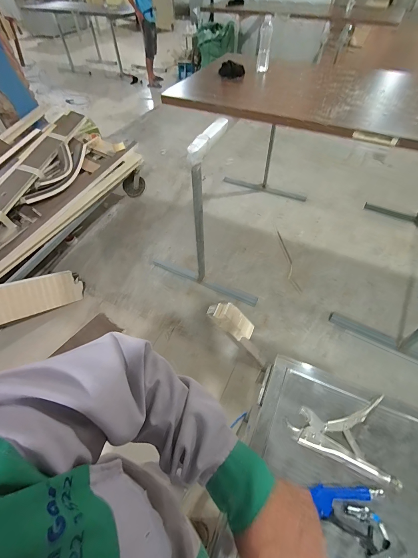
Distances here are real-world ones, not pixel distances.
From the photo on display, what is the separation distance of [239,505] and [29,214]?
1847 millimetres

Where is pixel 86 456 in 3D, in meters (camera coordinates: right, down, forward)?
(-0.107, 0.154, 0.223)

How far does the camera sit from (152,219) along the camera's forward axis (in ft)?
6.93

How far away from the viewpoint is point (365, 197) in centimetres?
224.3

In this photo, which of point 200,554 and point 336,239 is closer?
point 200,554

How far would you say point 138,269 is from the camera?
1817 mm

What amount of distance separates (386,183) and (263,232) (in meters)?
1.17

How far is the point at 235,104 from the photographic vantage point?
1471mm

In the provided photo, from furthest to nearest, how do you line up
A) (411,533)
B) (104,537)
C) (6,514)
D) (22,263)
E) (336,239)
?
(336,239)
(22,263)
(411,533)
(104,537)
(6,514)

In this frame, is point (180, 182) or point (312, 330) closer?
point (312, 330)

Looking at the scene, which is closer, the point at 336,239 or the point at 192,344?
the point at 192,344

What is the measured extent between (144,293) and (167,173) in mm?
1407

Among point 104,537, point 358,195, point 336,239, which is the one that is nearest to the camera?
point 104,537

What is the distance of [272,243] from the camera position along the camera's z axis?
197.5 centimetres

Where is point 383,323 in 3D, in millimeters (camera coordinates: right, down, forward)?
(1059, 267, 1552)

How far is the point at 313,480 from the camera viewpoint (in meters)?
0.51

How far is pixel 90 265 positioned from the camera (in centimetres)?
189.2

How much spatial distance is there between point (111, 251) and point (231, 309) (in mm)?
1548

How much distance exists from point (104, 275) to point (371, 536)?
68.35 inches

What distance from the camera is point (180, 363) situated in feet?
4.87

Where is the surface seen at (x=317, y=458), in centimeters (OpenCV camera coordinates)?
(22.5, 37.0, 52.9)

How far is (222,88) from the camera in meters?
1.43

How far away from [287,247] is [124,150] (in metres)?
1.46
